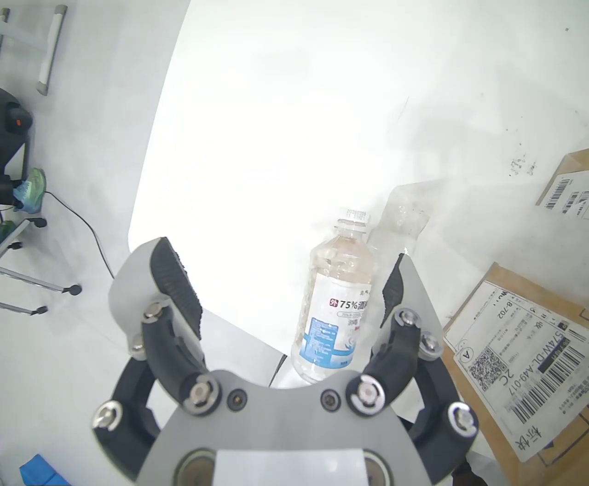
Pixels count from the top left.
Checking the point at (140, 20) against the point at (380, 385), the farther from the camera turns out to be the point at (140, 20).
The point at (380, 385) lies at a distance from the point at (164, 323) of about 7 cm.
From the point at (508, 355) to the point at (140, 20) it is 153 cm.
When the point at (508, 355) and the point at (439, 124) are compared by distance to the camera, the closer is the point at (508, 355).
